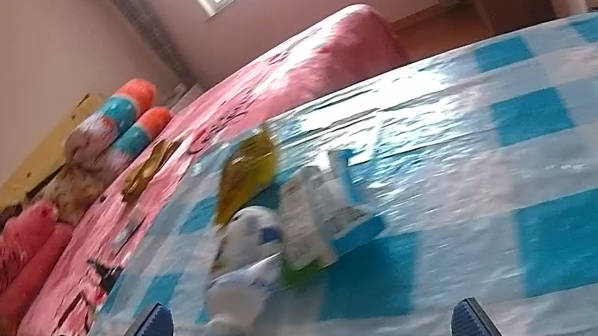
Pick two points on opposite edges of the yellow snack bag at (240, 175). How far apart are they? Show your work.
Physical size: about 4.3 cm
Edge pixels: (227, 160), (256, 193)
Size in pixels = sqrt((256 - 227)^2 + (193 - 160)^2) = 44 px
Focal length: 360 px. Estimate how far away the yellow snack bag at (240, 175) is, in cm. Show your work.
Depth = focal length * physical size / size in pixels = 360 * 4.3 / 44 = 35.2 cm
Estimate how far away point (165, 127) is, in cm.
220.6
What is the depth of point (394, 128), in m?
0.301
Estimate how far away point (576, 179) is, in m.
0.162
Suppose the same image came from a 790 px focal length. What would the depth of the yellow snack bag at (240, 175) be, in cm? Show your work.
Depth = focal length * physical size / size in pixels = 790 * 4.3 / 44 = 77.2 cm
